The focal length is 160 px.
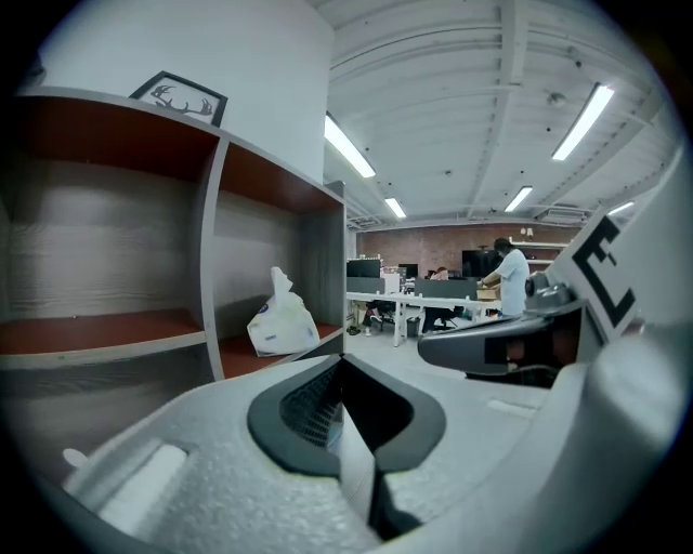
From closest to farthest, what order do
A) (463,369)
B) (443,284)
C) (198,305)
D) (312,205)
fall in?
(463,369) < (198,305) < (312,205) < (443,284)

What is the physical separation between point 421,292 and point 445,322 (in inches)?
39.56

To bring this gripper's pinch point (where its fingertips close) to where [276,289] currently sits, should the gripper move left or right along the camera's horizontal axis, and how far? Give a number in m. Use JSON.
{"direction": "left", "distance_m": 0.105}

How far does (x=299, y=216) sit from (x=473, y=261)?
16.326 ft

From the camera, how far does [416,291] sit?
2.116 m

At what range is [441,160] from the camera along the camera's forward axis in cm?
204.4

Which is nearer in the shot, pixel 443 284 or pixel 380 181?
pixel 443 284

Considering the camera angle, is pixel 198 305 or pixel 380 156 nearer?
pixel 198 305

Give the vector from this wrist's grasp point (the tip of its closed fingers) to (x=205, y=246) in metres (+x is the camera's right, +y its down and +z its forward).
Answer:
(-0.137, -0.080, 0.014)

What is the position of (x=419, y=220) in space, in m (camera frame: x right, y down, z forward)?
(2.215, -1.597, 4.399)

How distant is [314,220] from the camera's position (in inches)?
14.71

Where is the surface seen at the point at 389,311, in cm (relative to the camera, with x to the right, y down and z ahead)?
(84.6, 67.9, 293.9)

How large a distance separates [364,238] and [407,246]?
1363mm

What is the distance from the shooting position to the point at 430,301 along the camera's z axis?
1934 millimetres

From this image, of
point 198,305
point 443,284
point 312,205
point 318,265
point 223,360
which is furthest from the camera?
point 443,284

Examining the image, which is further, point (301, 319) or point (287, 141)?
point (287, 141)

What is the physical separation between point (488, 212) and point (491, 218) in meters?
0.264

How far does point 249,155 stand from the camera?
158 mm

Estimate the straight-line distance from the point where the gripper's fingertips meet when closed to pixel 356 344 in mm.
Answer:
2484

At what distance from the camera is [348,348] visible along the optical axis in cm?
223.0

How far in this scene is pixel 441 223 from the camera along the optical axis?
13.705ft

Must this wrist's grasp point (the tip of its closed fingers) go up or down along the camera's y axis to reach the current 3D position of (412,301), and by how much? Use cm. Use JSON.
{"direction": "down", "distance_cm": 30.1}

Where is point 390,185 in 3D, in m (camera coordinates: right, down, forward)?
(0.945, -1.813, 3.012)

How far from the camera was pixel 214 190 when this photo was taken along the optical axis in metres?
0.126

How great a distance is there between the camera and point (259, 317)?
0.684ft

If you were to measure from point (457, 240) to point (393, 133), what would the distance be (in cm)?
363.9

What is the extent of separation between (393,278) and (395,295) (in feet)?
0.892
